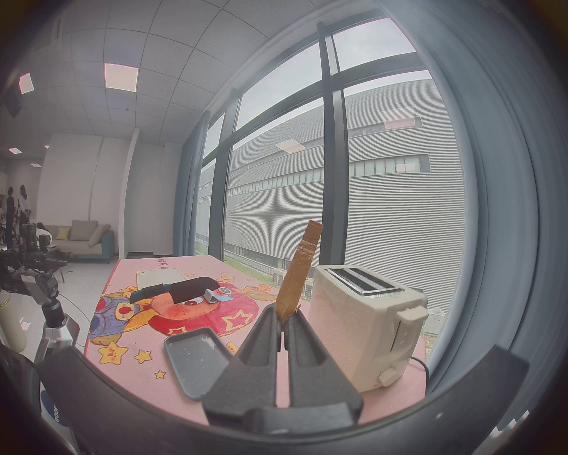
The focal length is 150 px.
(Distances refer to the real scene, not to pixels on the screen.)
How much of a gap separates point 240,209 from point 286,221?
61.6 cm

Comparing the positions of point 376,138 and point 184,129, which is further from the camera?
point 184,129

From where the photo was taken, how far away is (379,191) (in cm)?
58.7

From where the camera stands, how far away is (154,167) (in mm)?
2704

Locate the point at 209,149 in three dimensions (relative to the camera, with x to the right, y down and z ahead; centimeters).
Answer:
(-120.2, -125.4, 216.8)

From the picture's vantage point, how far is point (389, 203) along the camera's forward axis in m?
0.557

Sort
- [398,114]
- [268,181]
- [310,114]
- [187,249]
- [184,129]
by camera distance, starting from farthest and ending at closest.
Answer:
[184,129] → [187,249] → [268,181] → [310,114] → [398,114]

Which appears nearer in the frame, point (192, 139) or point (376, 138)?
point (376, 138)

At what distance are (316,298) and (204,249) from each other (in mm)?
2083

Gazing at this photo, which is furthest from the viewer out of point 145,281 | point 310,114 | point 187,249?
point 187,249

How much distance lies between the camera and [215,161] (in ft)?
5.726

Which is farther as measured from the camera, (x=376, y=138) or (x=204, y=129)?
(x=204, y=129)

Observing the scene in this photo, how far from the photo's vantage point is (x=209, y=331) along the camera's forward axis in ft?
0.904

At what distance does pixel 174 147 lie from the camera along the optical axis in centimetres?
289.4

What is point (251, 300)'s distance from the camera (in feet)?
1.527

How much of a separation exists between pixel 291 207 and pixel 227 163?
45.98 inches

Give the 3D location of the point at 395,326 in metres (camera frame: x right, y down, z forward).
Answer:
(0.117, 0.105, 0.123)

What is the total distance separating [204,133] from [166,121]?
3.334 feet

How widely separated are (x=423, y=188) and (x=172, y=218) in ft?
13.009

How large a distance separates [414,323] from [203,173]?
2.653 meters

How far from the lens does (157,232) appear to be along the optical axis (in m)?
2.830

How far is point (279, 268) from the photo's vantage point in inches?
42.07

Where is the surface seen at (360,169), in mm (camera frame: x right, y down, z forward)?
(349, -266, 642)
